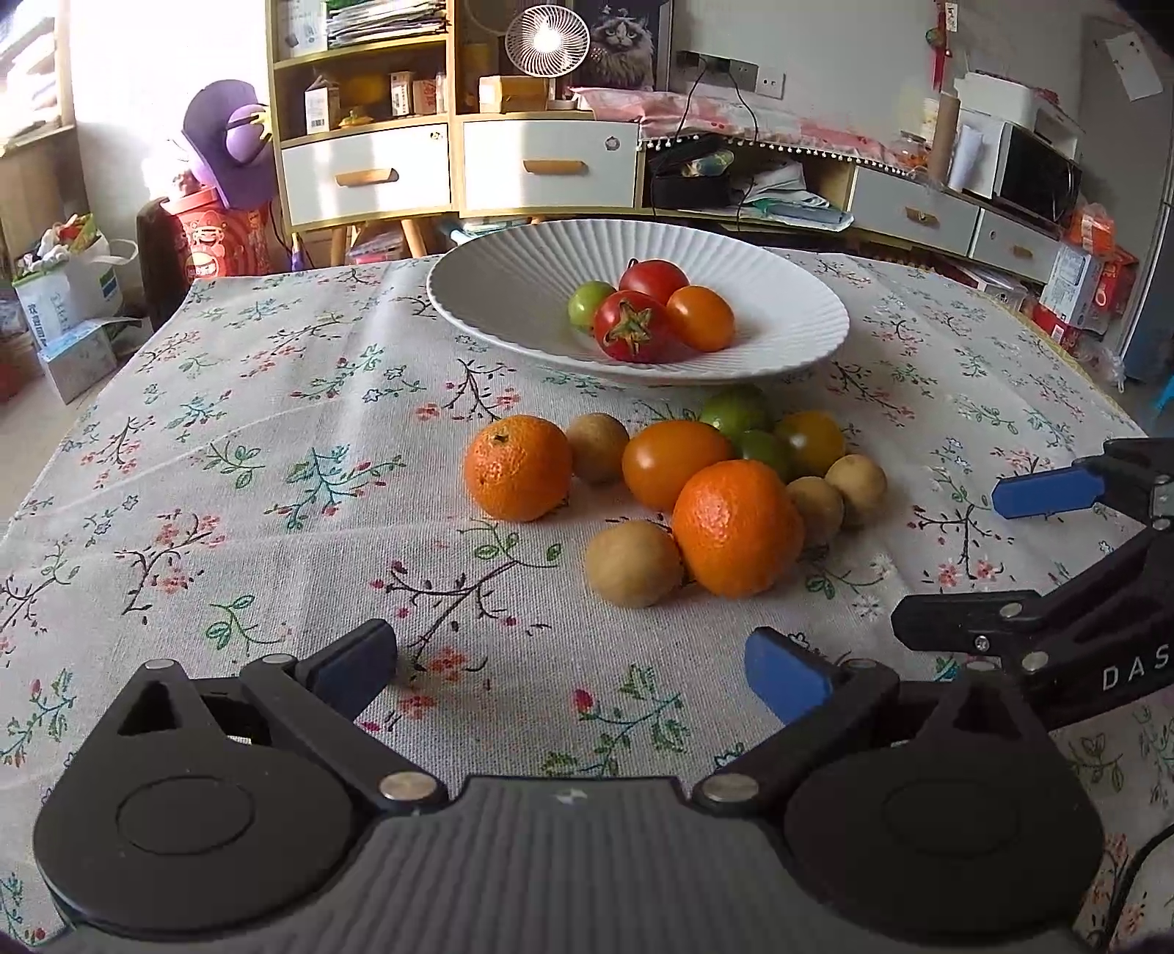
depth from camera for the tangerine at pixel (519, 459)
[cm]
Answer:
17.1 centimetres.
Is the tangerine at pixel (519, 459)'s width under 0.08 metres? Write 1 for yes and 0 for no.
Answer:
1
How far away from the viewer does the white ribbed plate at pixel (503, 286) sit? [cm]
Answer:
27.4 centimetres.
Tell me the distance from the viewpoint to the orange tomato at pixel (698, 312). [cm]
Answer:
24.2 centimetres.
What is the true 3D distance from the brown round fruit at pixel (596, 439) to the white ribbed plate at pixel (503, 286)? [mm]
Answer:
132 millimetres.
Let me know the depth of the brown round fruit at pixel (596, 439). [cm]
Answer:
19.1 centimetres.
